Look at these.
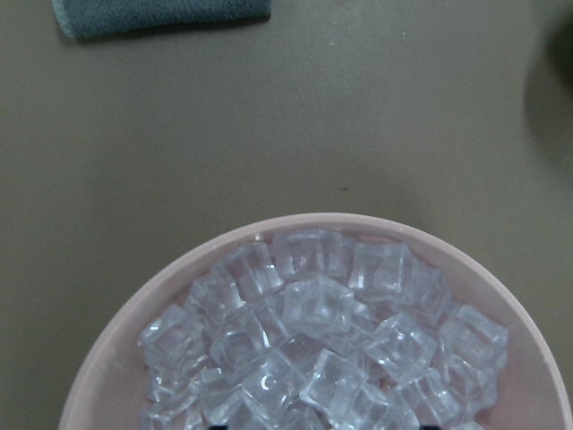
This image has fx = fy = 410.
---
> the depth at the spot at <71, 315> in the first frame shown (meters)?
About 0.244 m
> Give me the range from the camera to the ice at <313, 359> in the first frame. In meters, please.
About 0.168 m
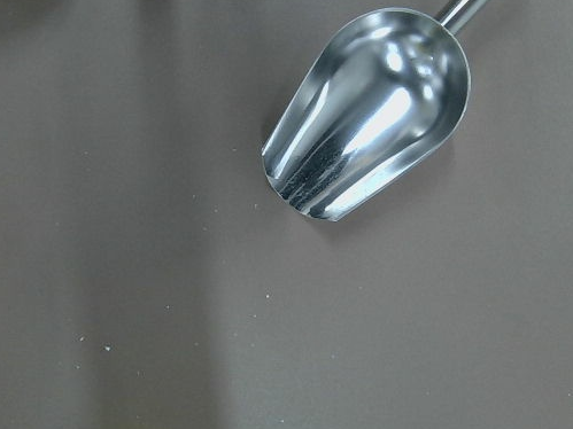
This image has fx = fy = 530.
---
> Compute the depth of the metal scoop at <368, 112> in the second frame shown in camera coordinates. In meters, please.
About 0.351 m
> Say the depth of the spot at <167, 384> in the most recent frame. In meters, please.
About 0.369 m
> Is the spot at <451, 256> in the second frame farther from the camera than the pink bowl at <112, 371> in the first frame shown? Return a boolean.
True
